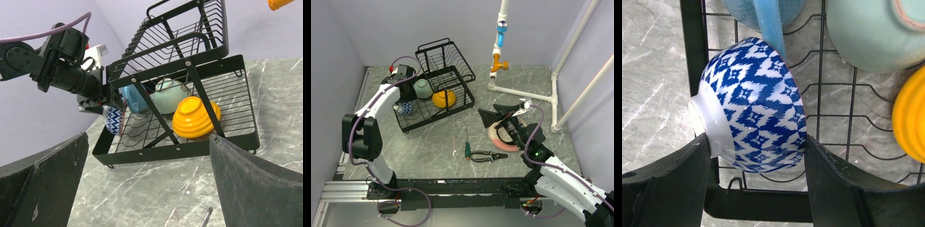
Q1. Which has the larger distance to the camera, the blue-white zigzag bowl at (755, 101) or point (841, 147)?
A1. point (841, 147)

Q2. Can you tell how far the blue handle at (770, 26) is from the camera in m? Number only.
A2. 0.133

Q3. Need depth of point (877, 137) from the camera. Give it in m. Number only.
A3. 0.262

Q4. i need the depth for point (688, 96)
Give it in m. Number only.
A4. 0.258

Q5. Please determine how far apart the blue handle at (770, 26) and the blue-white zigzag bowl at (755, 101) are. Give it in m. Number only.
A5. 0.051

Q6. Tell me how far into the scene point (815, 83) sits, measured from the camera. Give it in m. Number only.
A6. 0.244

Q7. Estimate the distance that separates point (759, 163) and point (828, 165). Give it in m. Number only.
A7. 0.062

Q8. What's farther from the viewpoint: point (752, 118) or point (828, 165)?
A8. point (752, 118)

